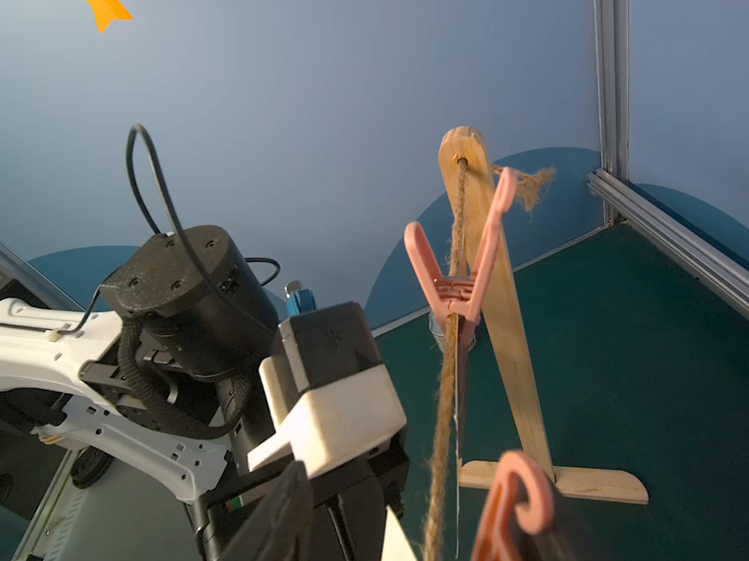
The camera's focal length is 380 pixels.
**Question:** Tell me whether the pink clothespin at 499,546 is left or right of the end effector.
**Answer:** right

